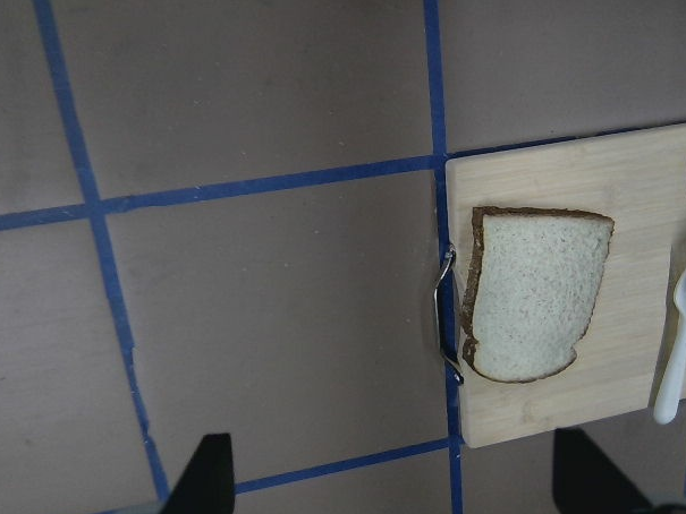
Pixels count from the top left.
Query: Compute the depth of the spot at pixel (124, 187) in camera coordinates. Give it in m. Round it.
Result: 0.35 m
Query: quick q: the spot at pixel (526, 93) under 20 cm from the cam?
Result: nope
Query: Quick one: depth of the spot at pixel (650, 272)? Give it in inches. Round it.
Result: 16 in
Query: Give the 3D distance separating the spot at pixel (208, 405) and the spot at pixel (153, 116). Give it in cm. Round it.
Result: 21 cm
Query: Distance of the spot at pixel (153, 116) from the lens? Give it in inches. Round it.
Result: 13 in
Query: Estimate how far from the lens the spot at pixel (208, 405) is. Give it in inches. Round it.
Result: 16 in
